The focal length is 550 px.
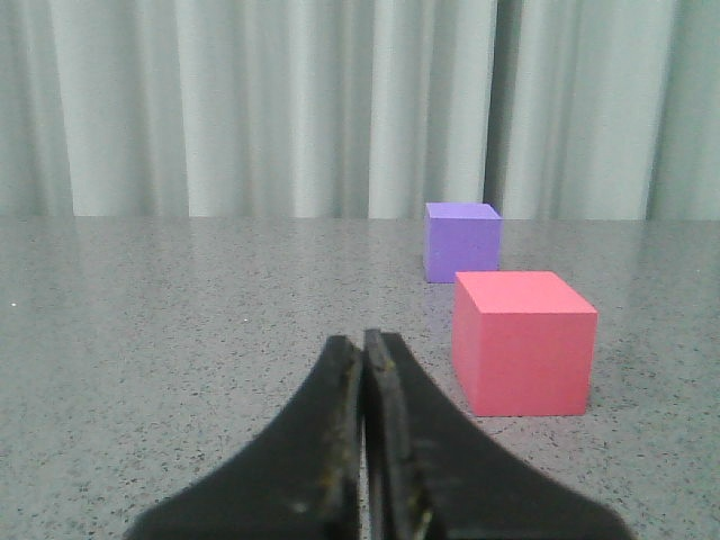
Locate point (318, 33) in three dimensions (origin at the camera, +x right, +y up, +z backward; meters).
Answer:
(-0.049, 0.249, -0.651)

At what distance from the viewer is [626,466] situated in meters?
0.260

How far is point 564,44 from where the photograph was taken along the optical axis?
2.216ft

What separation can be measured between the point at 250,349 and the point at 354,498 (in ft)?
1.001

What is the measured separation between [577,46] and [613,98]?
7.8 centimetres

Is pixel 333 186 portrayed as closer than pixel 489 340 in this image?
No

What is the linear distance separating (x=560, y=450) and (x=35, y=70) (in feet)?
2.314

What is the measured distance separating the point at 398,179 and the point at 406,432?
0.636 metres

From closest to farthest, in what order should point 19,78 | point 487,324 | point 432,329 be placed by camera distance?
point 487,324 < point 432,329 < point 19,78

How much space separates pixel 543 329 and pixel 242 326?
214 millimetres

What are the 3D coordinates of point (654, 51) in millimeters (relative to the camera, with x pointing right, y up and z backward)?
(347, 229, -658)

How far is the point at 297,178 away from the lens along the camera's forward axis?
2.312ft

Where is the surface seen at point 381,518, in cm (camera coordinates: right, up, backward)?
(0.3, -4.3, -8.8)

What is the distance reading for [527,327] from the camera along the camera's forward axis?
0.281m

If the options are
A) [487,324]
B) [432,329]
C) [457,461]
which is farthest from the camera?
[432,329]

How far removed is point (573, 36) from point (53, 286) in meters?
0.630

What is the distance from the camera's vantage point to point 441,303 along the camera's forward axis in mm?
445

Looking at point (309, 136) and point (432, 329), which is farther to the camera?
point (309, 136)

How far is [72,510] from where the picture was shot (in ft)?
0.755

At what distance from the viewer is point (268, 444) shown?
0.075 metres

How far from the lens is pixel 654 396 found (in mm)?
318

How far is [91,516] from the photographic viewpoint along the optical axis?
22.7 cm

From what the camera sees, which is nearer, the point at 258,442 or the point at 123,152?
the point at 258,442
